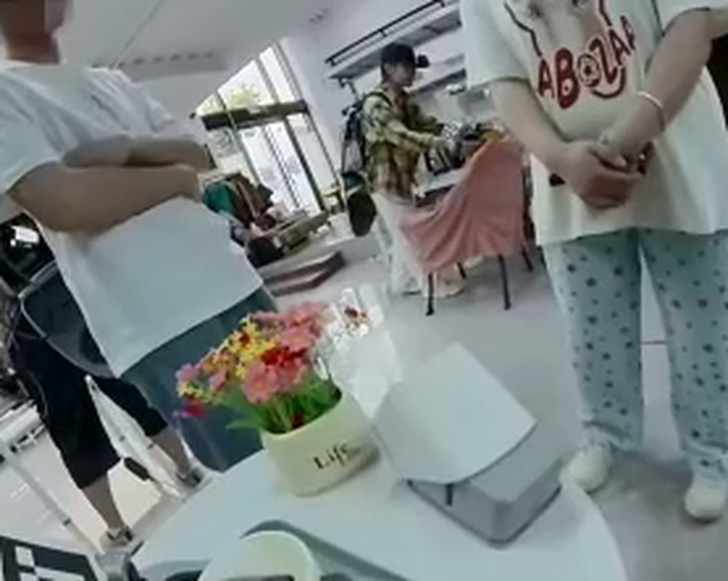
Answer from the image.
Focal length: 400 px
From the lens, point (x=245, y=492) is about 42 centimetres away.
The z-distance from the camera to point (x=306, y=364) is 36 centimetres.
Depth-wise, of point (x=392, y=316) and point (x=490, y=145), the nearer is point (x=490, y=145).
Along the camera's viewing axis, point (x=542, y=550) is 24 centimetres out.
In this image, the depth of point (x=243, y=532) is roughly 35 centimetres.
The estimated distance from point (x=306, y=364) to point (x=243, y=532) is 20 centimetres.
